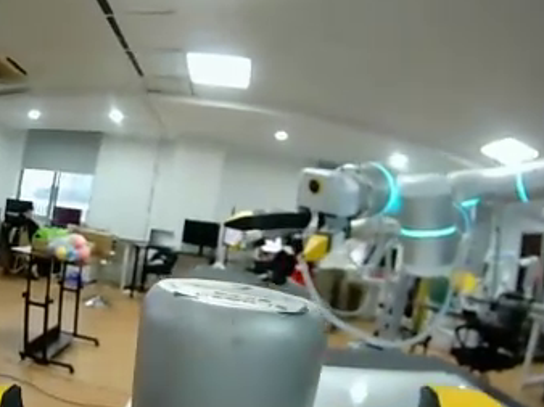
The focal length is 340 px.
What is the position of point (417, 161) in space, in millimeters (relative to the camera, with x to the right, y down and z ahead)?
(2161, -656, 4717)

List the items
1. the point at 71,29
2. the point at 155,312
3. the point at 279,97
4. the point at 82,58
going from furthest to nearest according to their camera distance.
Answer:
the point at 279,97
the point at 82,58
the point at 71,29
the point at 155,312

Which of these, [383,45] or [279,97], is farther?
[279,97]

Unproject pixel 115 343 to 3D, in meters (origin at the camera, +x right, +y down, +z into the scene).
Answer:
(-1.277, 1.142, 2.418)

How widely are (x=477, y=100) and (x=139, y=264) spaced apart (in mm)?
4710

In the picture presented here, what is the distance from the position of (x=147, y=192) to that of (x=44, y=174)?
5.888ft

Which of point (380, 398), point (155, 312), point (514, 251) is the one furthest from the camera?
point (514, 251)

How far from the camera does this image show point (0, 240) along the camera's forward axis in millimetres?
3634

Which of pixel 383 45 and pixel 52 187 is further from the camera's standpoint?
pixel 52 187

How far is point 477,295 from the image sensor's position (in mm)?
4198

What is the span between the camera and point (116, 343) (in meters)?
2.430

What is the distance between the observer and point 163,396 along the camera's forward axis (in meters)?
0.061

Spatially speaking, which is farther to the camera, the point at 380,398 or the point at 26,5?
the point at 26,5

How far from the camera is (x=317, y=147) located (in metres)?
4.872

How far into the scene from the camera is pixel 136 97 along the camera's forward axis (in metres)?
3.814

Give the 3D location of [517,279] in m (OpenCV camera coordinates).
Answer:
(3.814, 0.989, 4.146)

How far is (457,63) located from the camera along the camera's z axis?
2382mm

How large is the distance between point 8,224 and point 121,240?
1727 mm

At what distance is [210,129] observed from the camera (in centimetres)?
462.7

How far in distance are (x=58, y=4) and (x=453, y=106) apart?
12.199 ft

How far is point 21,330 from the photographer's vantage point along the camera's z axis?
204.2cm

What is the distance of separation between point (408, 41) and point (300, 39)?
34.25 inches

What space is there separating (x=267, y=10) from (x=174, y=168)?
121.68 inches
